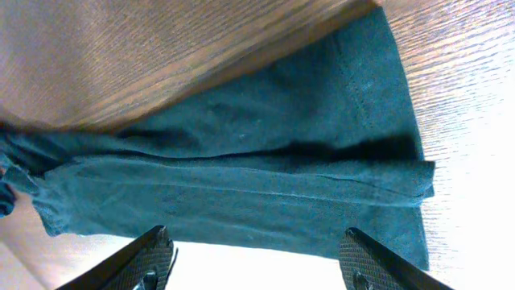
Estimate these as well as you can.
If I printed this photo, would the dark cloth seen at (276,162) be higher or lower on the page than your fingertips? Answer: higher
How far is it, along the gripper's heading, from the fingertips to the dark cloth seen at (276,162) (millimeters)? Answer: around 74 mm
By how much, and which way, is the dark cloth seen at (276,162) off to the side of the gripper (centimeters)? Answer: 1.3 cm right
